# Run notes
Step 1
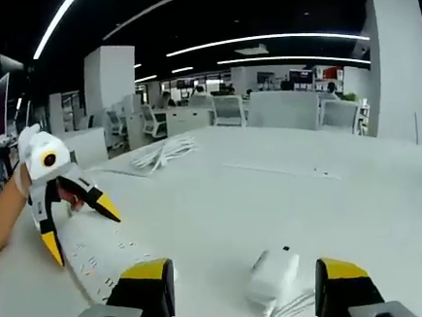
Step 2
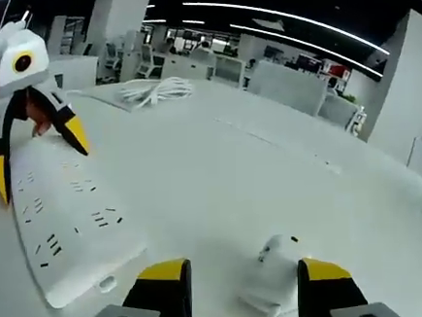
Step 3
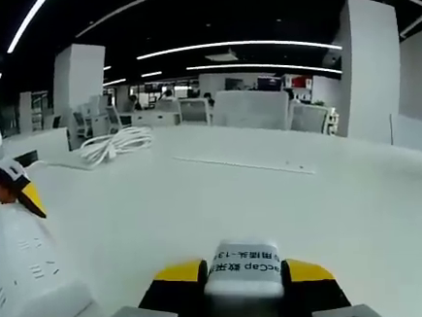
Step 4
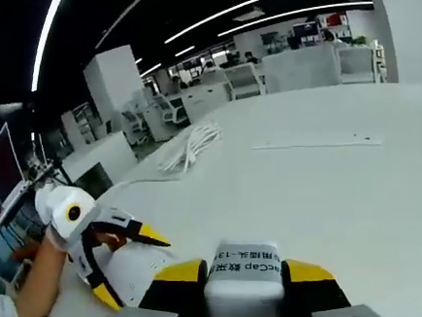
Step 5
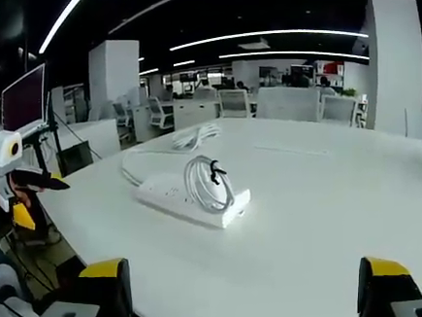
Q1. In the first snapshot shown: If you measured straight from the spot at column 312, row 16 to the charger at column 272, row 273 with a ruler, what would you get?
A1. roughly 4.1 meters

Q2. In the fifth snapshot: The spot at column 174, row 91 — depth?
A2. roughly 5.0 meters

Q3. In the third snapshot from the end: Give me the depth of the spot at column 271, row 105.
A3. roughly 1.1 meters

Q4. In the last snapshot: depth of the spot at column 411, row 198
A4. roughly 0.3 meters

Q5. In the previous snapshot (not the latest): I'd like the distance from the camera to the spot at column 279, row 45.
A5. roughly 4.0 meters

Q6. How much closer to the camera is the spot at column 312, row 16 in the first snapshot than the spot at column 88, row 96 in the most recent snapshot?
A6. 1.9 meters

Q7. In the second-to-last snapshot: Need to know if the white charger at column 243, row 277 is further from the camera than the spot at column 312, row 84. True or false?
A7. false

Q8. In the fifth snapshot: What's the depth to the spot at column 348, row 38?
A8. roughly 3.3 meters

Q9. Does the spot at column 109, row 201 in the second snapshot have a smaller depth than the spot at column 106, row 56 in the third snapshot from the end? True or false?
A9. true

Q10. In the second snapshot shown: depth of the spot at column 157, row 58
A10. roughly 2.7 meters

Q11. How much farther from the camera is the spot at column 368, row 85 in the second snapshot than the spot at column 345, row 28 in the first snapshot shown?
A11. 1.1 meters

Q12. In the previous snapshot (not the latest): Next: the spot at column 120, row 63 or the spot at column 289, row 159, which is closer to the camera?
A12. the spot at column 289, row 159

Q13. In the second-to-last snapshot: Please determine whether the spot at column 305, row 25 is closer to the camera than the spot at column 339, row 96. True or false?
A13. false

